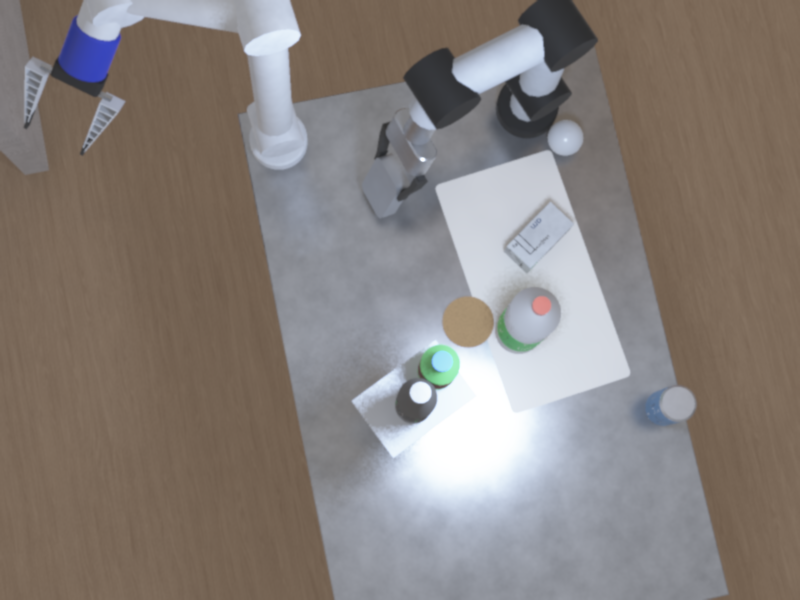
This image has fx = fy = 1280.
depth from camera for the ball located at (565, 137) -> 2.39 metres from the camera.
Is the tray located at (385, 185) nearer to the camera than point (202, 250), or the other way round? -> The tray located at (385, 185).
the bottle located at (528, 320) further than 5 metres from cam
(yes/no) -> no
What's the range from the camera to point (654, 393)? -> Point (654, 393) sits about 2.35 metres away.
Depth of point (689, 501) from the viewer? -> The depth is 2.36 metres.
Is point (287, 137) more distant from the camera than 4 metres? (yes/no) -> no
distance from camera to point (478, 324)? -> It's about 2.39 metres away.
